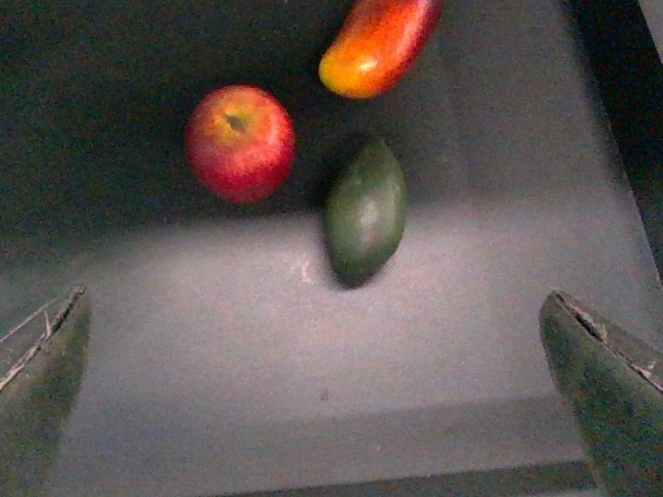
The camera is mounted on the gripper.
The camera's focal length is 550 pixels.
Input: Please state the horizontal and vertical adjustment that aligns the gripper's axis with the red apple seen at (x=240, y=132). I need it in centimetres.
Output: 2.9 left and 8.1 down
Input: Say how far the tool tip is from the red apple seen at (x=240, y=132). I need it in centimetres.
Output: 26.7
